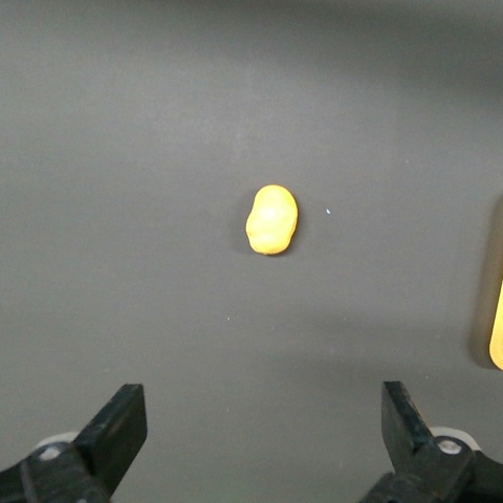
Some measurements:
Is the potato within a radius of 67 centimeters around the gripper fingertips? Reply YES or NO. YES
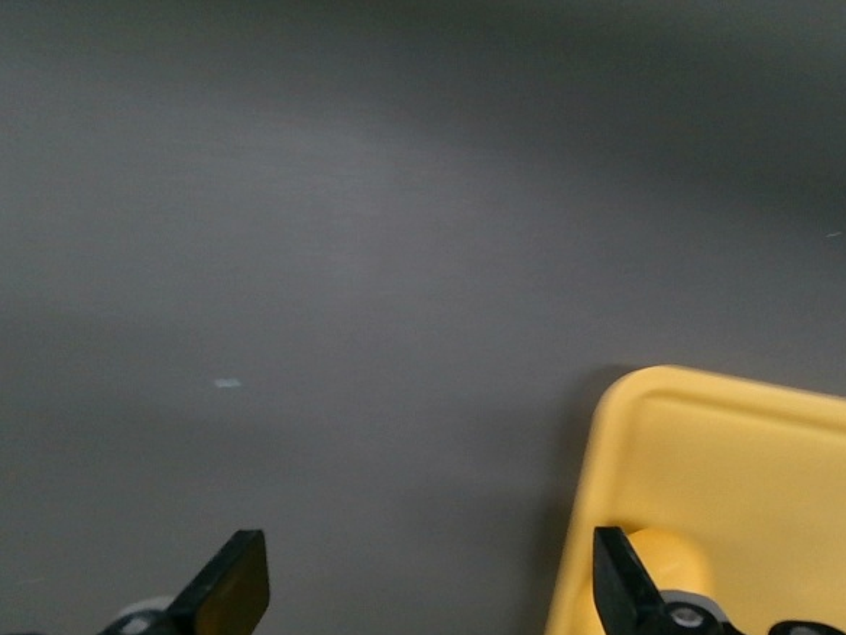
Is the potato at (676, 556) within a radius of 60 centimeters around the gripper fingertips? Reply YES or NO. YES
